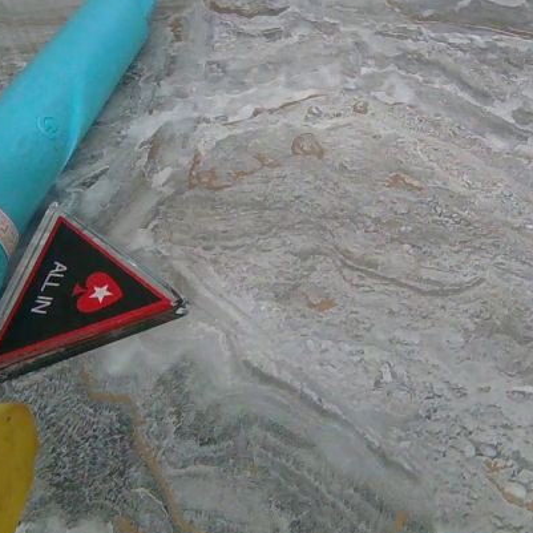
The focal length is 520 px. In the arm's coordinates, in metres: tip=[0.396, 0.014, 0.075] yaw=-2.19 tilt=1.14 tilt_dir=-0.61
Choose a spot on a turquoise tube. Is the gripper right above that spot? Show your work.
Turquoise tube: pixel (15, 154)
Spot straight below the gripper: (298, 506)
Offset right in the image ≈ -0.096 m
Offset up in the image ≈ 0.101 m
Image right, in the arm's axes = (cos(yaw), sin(yaw)) = (cos(-2.19), sin(-2.19)) = (-0.580, -0.814)
Image up, in the arm's axes = (-sin(yaw), cos(yaw)) = (0.814, -0.580)
Move = offset right × image right + offset up × image up = -0.096 × (-0.580, -0.814) + 0.101 × (0.814, -0.580) = (0.138, 0.020) m
Goal = tip + move = (0.396, 0.014) + (0.138, 0.020) = (0.534, 0.034) m
Distance to move = √(0.138² + 0.020²) = 0.139 m
Lined up (within 0.02 m)? 0.139 ≥ 0.02, so no
